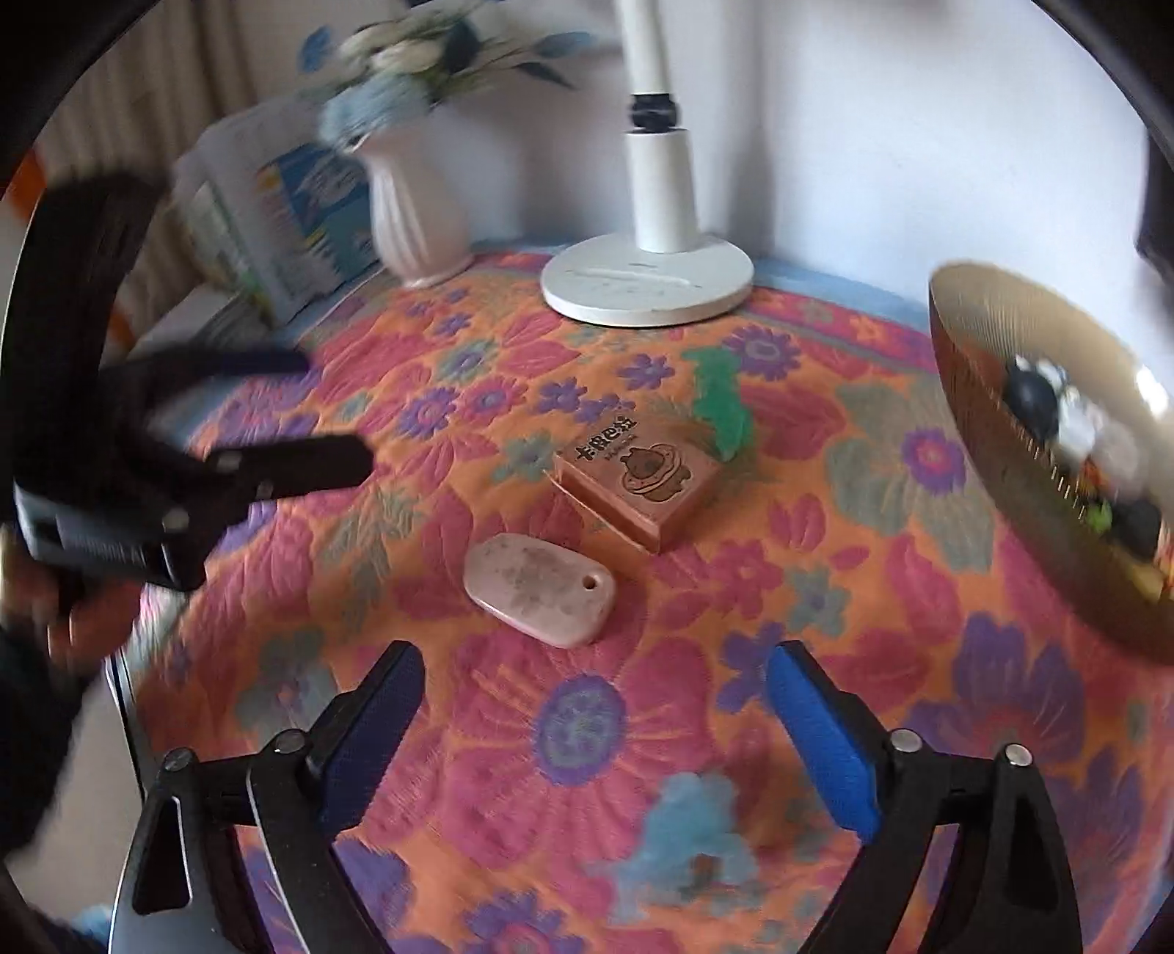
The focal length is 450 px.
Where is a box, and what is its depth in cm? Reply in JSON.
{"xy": [633, 472], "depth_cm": 16.9}
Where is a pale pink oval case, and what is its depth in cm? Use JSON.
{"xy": [540, 588], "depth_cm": 15.5}
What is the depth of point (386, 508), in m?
0.203
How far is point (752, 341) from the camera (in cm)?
24.2
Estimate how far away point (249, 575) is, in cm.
19.0
